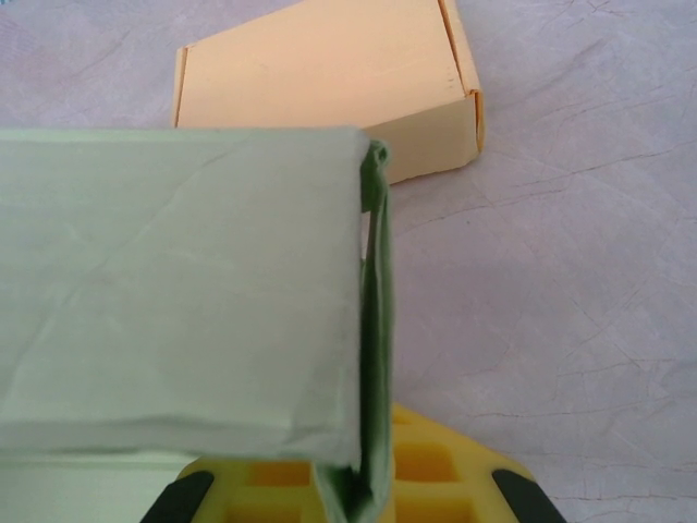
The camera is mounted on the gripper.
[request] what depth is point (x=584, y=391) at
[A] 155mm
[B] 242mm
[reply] [A] 155mm
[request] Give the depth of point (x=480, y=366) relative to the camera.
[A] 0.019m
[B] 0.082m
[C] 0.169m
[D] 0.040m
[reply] [C] 0.169m
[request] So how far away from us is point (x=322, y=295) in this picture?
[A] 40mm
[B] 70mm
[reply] [B] 70mm
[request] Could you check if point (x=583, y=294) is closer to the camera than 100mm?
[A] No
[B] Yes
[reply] [A] No
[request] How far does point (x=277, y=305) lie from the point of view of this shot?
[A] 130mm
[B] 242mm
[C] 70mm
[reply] [C] 70mm
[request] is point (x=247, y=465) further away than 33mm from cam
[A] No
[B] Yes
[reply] [B] Yes
